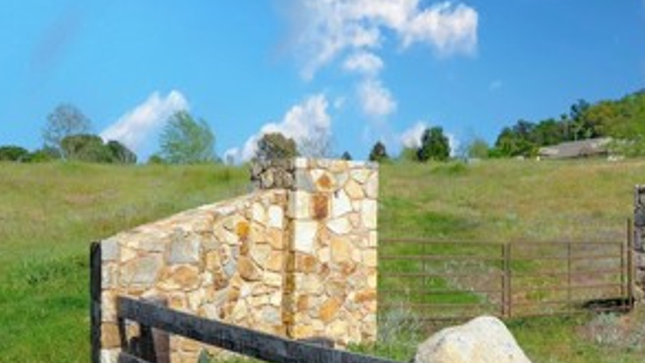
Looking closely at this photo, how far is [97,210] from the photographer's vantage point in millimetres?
36370

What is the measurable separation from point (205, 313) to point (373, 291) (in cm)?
299

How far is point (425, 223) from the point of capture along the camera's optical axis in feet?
99.4

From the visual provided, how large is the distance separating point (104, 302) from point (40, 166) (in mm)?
45667

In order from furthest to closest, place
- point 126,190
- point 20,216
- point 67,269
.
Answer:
1. point 126,190
2. point 20,216
3. point 67,269

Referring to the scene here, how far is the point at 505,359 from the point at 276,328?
3454 millimetres

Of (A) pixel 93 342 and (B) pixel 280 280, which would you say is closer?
(A) pixel 93 342

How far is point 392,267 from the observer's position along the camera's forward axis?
23728mm

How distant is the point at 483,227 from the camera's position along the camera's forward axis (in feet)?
96.2

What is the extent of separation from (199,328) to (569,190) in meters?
34.1

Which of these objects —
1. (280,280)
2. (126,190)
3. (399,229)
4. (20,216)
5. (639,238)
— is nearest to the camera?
(280,280)

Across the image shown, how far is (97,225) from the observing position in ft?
103

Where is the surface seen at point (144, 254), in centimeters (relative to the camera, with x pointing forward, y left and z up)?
(921, 176, -74)

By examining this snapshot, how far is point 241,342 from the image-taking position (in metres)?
5.95

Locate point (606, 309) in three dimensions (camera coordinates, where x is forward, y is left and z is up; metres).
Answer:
(19.05, -6.34, -2.83)

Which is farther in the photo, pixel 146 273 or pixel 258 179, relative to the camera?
pixel 258 179

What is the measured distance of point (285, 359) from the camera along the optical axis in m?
5.42

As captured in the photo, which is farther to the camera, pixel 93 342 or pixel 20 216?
pixel 20 216

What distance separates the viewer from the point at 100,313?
27.6ft

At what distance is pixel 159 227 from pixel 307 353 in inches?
193

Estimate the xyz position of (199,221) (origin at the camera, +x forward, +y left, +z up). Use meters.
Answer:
(10.55, 1.40, -0.47)

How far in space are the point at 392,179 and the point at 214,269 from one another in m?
35.1

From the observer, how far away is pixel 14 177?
45838 millimetres
